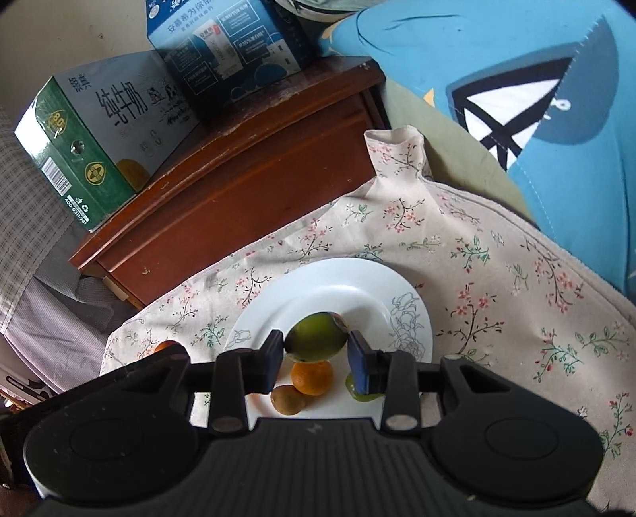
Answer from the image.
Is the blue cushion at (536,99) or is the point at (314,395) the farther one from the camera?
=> point at (314,395)
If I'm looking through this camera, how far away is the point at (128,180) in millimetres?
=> 287
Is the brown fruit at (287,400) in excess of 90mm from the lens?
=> Yes
